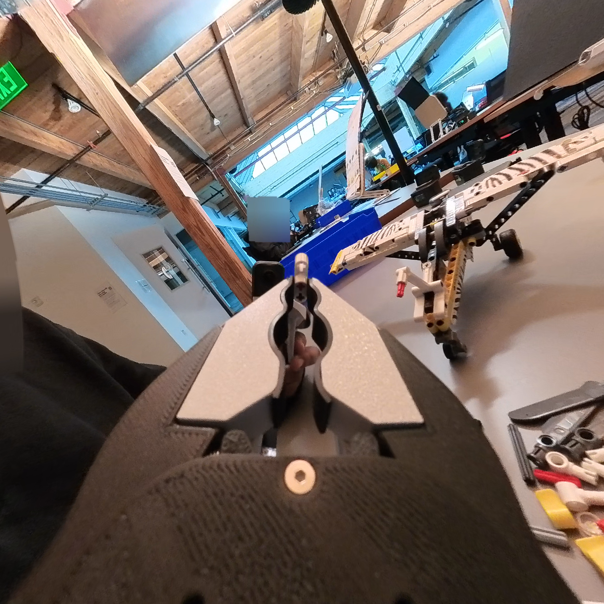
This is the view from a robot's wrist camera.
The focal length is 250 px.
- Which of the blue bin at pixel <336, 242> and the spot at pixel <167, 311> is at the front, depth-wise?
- The blue bin at pixel <336, 242>
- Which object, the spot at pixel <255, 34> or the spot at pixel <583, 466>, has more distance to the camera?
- The spot at pixel <255, 34>
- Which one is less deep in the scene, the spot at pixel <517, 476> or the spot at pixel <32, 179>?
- The spot at pixel <517, 476>
